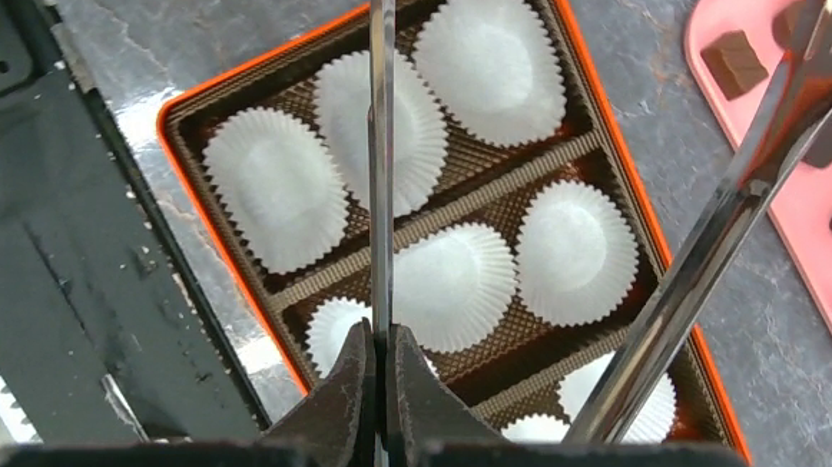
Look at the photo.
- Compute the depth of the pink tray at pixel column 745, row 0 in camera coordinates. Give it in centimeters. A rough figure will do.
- The camera is 33 cm from the pink tray at pixel column 745, row 0.
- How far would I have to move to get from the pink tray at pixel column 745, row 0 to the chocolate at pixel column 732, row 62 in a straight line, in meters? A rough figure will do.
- About 0.04 m, straight-line.
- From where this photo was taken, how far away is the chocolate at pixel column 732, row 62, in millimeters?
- About 318 mm.
